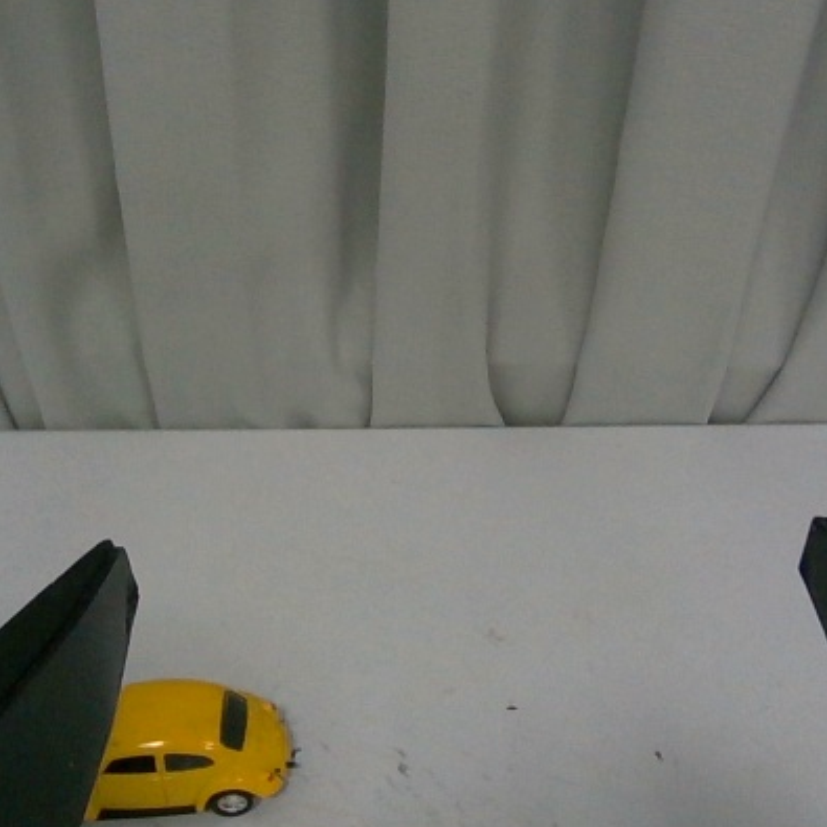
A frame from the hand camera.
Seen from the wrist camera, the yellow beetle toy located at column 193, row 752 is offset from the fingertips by 0.075 m to the left.
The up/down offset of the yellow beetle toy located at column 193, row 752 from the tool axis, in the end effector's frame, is 0.225 m down.
